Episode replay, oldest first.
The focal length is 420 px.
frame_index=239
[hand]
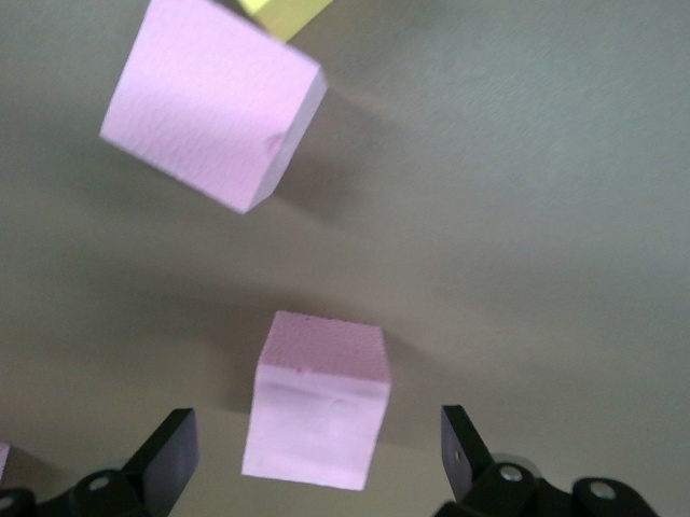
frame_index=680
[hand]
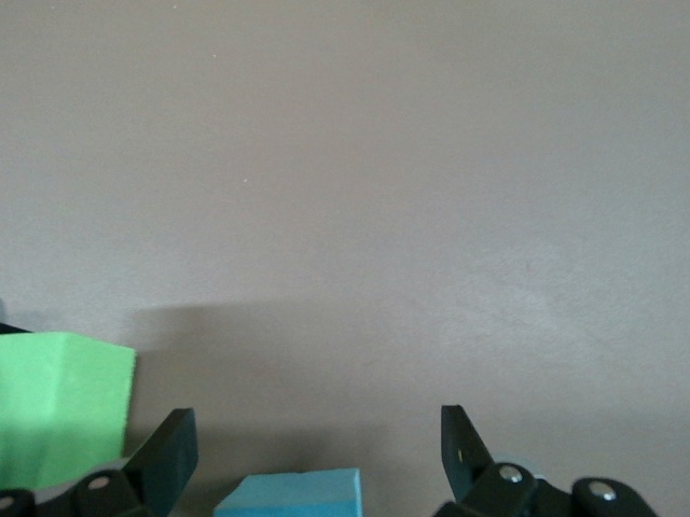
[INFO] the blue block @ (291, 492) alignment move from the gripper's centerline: Left by 0.6 in, then down by 1.9 in.
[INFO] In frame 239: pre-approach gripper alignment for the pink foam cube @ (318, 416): Left by 0.1 in, then down by 0.5 in.
